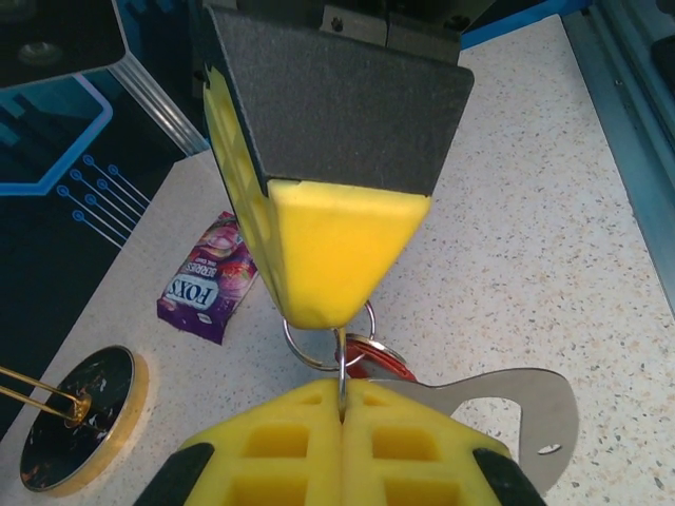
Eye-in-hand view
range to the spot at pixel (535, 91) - 440 millimeters.
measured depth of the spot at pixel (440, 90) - 88 millimeters.
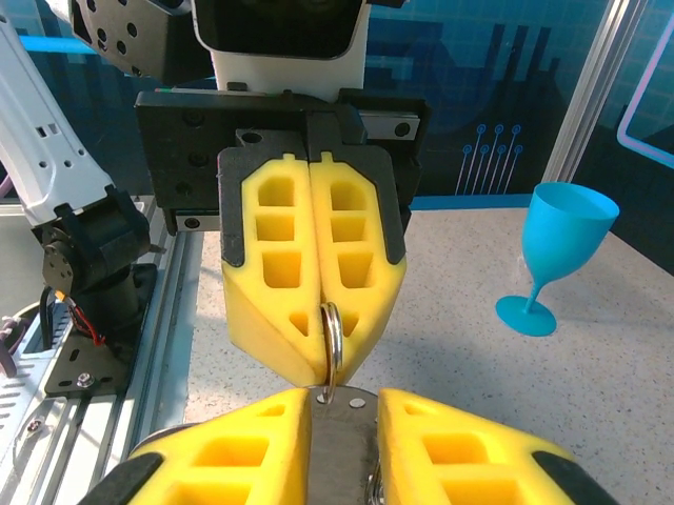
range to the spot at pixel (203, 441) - 69 millimeters.
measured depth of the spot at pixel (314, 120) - 135 millimeters.
